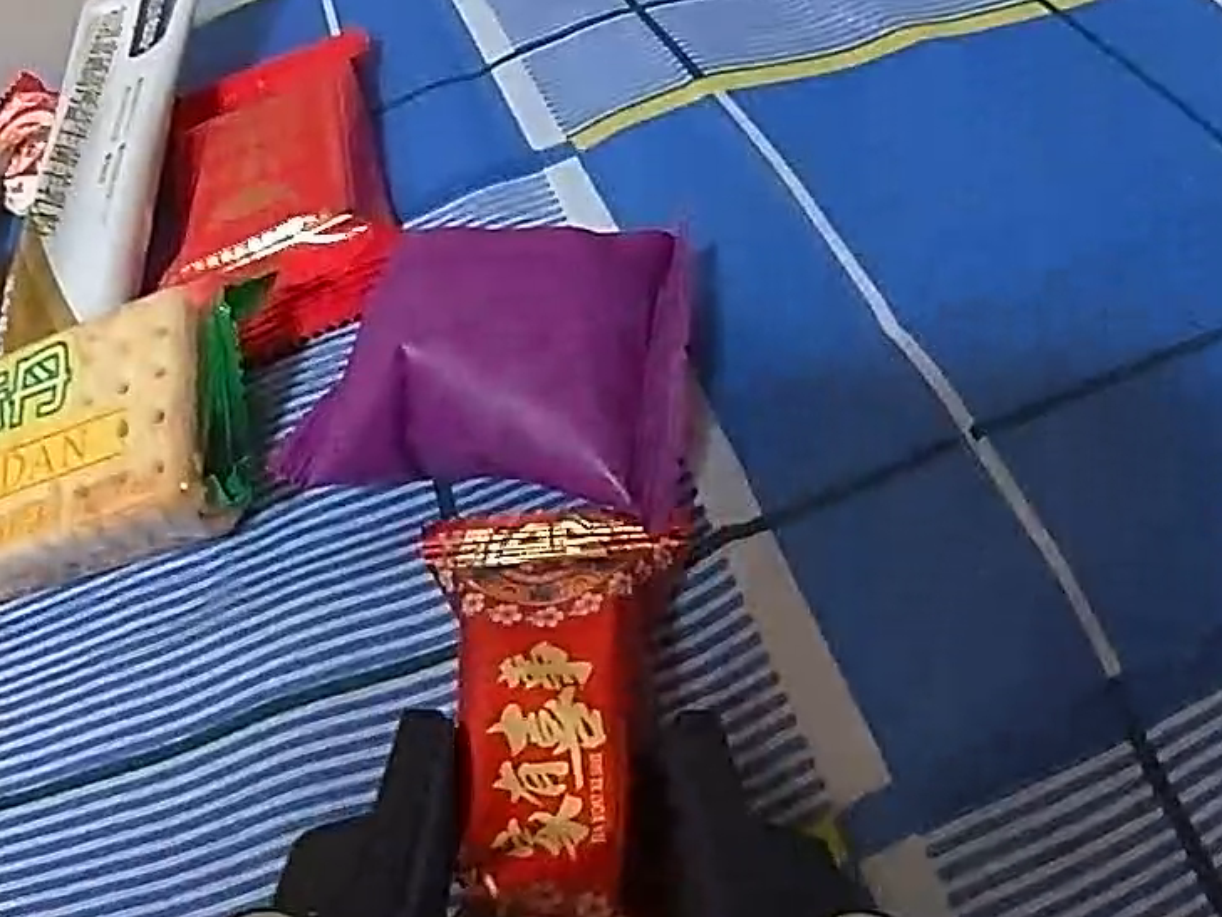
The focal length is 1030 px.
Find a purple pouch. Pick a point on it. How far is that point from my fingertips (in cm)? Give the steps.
Where the fingertips would meet: pixel (561, 748), depth ≈ 12.9 cm
Purple pouch: pixel (508, 354), depth ≈ 14.7 cm
Ahead = object depth - fingertip depth = 14.7 - 12.9 = 1.8 cm
Right of the fingertips ≈ -0.7 cm
Down from the fingertips ≈ -5.2 cm
Total distance = √(ahead² + right² + down²) = √(1.8² + (-0.7)² + (-5.2)²) = 5.5 cm
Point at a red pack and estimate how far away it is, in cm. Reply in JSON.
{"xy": [275, 173], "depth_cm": 21.3}
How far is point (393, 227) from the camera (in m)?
0.199
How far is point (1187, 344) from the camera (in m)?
0.144
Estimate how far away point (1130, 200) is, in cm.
16.7
